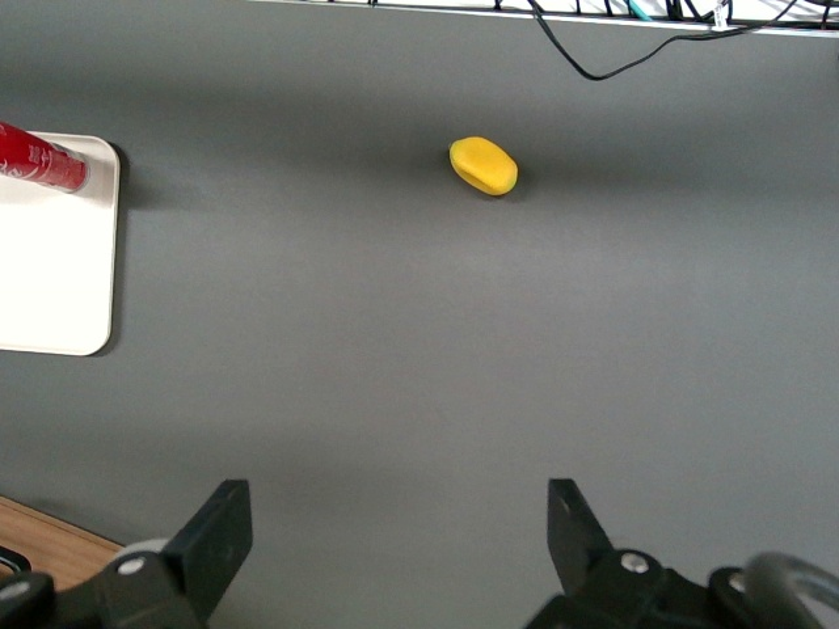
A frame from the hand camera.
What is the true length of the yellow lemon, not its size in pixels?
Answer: 77 mm
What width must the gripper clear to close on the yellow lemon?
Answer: 49 mm
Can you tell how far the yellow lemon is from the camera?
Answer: 561 mm
